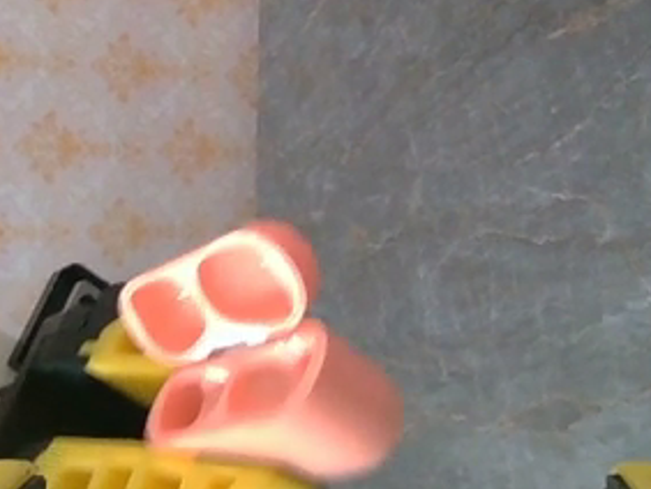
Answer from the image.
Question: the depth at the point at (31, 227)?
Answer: The depth is 29.7 in.

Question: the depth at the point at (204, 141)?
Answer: The depth is 32.2 in.

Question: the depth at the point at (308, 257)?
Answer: The depth is 6.9 in.

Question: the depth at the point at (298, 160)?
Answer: The depth is 27.2 in.

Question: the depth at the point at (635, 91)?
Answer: The depth is 15.5 in.

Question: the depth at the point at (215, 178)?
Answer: The depth is 32.6 in.

